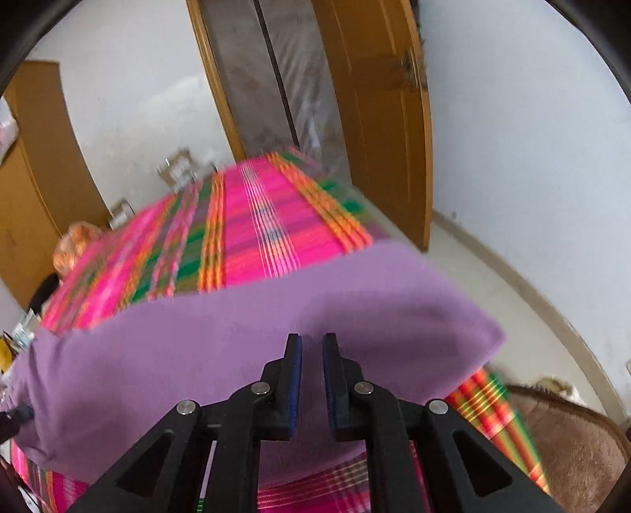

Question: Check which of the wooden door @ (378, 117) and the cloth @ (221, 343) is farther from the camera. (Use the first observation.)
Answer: The wooden door is the more distant one.

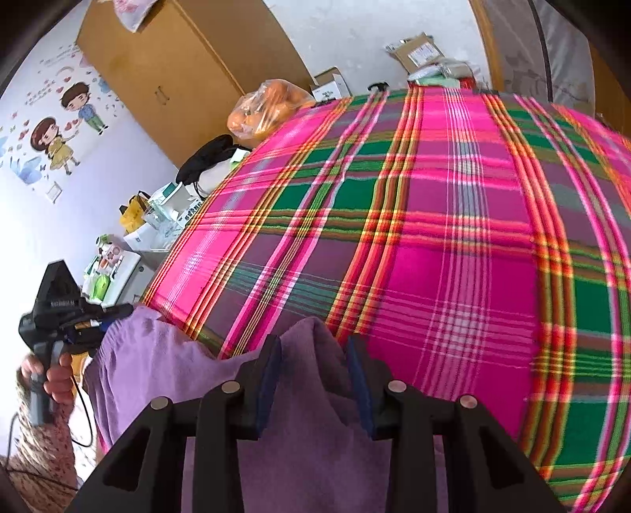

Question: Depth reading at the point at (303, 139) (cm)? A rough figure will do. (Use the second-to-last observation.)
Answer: That's 164 centimeters.

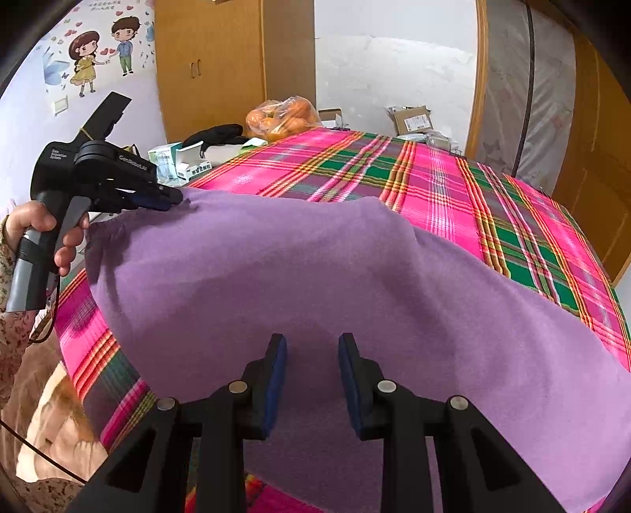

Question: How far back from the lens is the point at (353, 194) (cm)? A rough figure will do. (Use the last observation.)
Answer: Depth: 28 centimeters.

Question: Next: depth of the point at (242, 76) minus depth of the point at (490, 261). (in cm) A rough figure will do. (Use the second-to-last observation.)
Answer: The point at (242, 76) sits 56 centimeters further back.

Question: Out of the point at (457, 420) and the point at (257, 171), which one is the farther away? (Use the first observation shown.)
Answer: The point at (257, 171), it's more distant.

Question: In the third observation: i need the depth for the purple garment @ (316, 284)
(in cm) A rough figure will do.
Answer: It's 16 centimeters away.

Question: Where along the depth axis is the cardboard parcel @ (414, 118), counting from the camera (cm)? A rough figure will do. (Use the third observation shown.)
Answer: Roughly 99 centimeters from the viewpoint.

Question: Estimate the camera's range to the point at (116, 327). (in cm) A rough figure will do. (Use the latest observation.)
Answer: Somewhere near 14 centimeters.

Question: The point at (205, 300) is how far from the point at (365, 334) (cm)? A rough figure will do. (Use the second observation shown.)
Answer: Around 16 centimeters.

